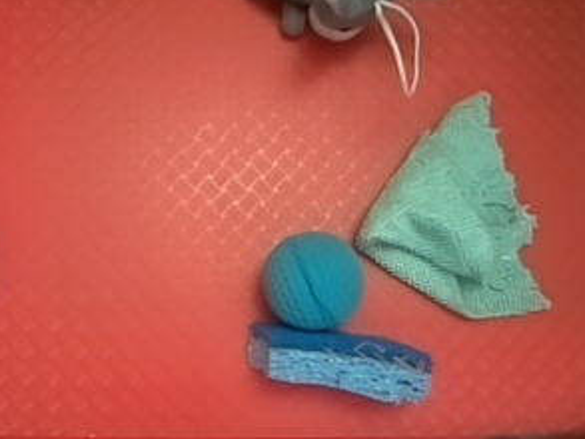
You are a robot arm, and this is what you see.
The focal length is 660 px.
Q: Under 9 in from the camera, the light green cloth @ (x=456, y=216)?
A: No.
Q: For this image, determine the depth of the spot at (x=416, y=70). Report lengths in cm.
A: I'd say 30.9 cm.
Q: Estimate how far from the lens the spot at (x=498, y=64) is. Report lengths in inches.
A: Around 12.5 in.
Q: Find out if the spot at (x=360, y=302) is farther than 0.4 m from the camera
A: No.
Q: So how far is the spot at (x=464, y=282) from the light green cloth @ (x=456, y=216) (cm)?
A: Somewhere around 2.9 cm.
